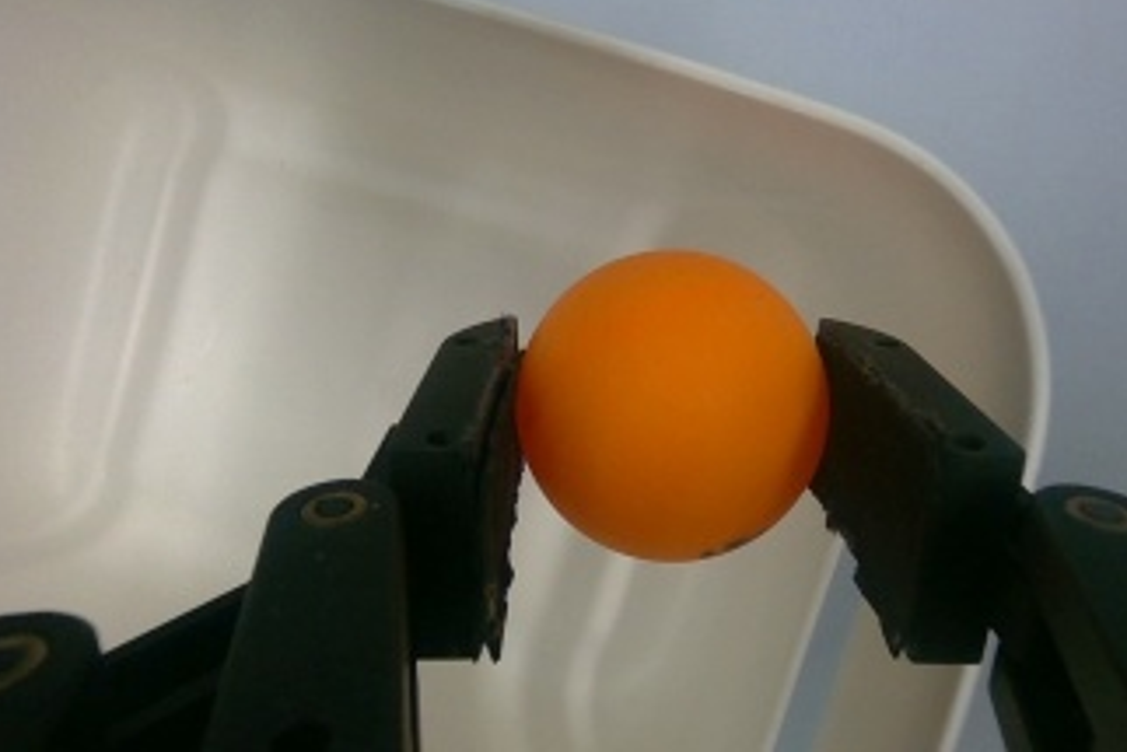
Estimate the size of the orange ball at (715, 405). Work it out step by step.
Real size: about 3.6 cm
Edges: (519, 405), (827, 405)
Size in the image = 827 - 519 = 308 px
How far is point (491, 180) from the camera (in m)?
0.25
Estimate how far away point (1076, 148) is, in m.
0.23
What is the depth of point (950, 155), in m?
0.23
